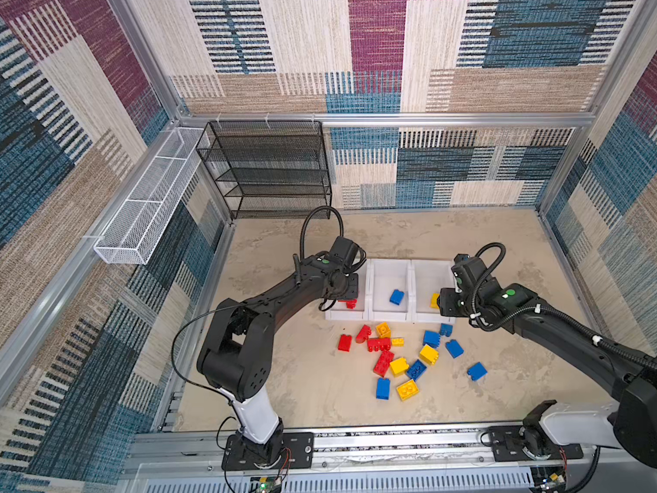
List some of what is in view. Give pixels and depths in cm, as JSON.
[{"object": "blue lego in bin", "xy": [397, 296], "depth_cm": 99.7}, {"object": "yellow lego brick studs", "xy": [384, 331], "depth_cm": 89.4}, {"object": "blue lego brick", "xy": [445, 330], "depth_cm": 90.7}, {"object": "long red flat lego", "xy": [385, 343], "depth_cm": 88.0}, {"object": "blue lego brick open", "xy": [433, 338], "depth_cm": 90.9}, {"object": "blue lego brick", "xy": [477, 371], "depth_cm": 85.4}]
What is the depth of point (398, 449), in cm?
76.2
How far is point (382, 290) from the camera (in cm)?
100.8
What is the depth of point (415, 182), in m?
1.185
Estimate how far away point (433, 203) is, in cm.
125.9
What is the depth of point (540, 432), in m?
0.655
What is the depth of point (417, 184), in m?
1.187
